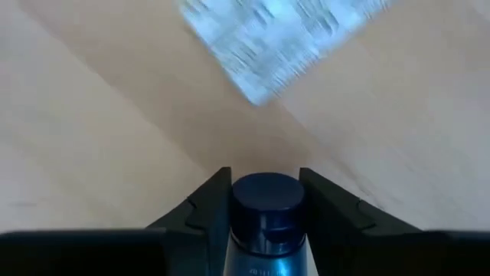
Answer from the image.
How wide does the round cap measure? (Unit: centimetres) 2.5cm
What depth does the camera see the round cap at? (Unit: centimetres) 8.7cm
